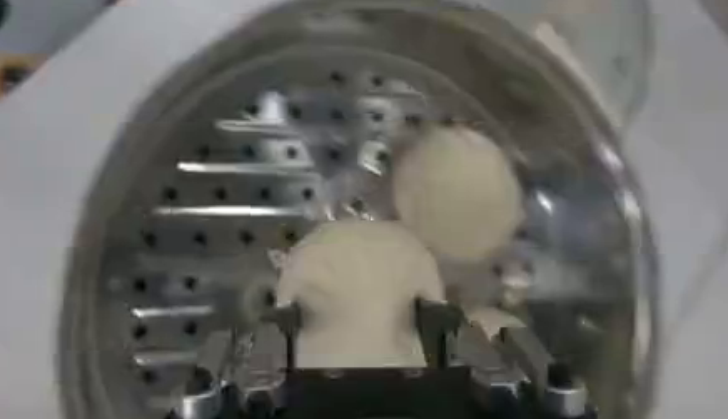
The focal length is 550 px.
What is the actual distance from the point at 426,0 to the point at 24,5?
78.2cm

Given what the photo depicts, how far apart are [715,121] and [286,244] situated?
0.576 metres

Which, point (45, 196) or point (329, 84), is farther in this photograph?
point (45, 196)

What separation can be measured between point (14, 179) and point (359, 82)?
0.845 feet

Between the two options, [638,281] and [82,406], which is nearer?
[82,406]

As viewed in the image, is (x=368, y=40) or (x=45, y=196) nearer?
(x=368, y=40)

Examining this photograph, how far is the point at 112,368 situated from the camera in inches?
9.85

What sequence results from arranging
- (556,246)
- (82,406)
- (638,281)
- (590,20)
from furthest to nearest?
(590,20), (556,246), (638,281), (82,406)

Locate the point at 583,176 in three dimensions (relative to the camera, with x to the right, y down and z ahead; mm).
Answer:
(125, -19, 316)

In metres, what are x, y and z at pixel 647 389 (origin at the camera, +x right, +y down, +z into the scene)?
(0.147, 0.094, 0.294)

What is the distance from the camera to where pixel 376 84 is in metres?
0.321

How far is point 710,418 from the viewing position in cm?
51.1

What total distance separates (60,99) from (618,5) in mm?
553

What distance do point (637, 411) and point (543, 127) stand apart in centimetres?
15.9

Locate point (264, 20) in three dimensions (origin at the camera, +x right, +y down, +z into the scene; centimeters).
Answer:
(-4.2, -8.0, 22.5)

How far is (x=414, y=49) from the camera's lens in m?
0.311

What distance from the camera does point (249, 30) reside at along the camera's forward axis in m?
0.224

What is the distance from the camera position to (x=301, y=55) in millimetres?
302

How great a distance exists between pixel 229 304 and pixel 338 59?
0.150 metres

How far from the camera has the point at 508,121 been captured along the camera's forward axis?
335mm

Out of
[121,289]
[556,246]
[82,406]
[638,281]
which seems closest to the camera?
[82,406]

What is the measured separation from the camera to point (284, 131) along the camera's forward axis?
0.300m

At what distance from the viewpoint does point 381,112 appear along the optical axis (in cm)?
32.2
